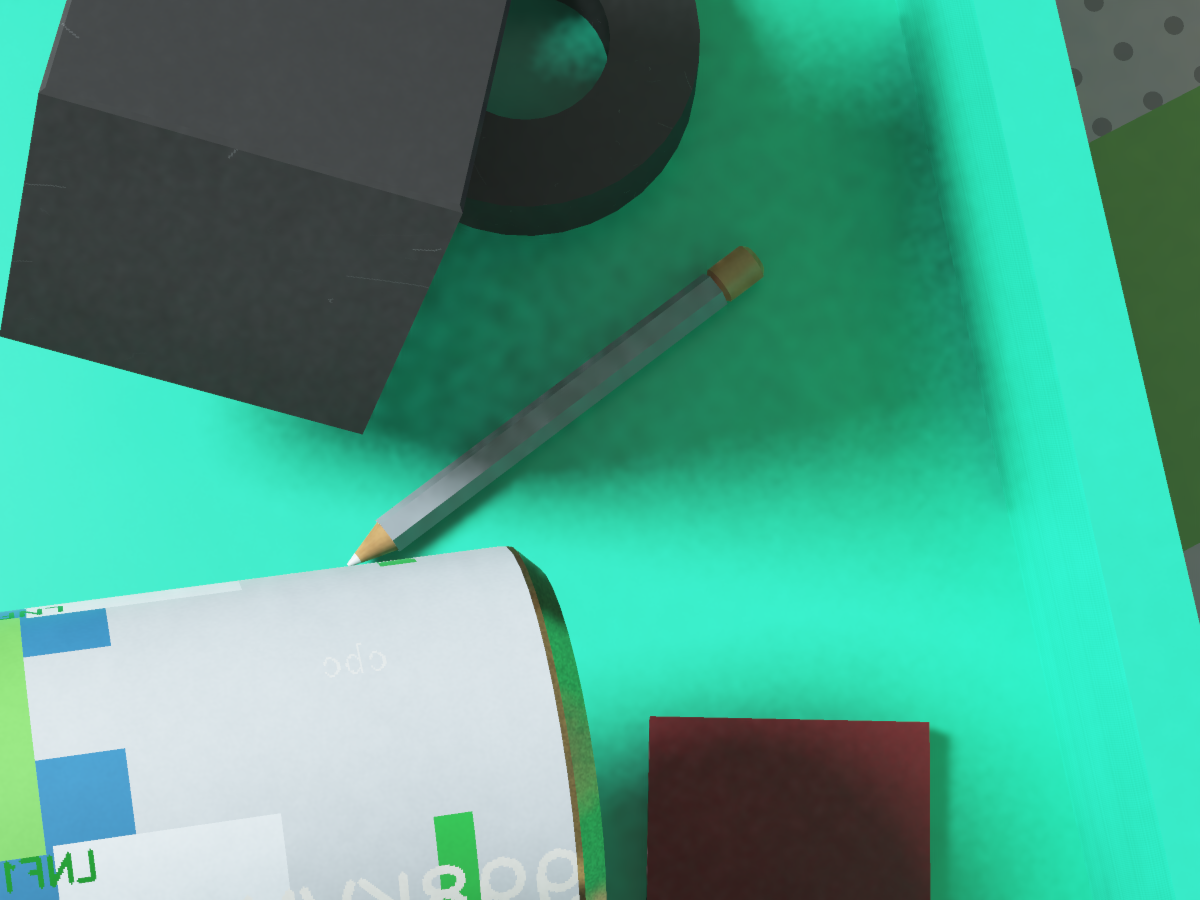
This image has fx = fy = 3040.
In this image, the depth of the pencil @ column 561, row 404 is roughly 0.569 metres.
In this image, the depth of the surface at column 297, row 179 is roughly 0.458 metres.
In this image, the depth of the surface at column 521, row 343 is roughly 0.578 metres.
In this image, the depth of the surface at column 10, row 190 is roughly 0.584 metres.
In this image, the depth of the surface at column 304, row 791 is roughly 0.448 metres.
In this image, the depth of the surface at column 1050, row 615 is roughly 0.548 metres.
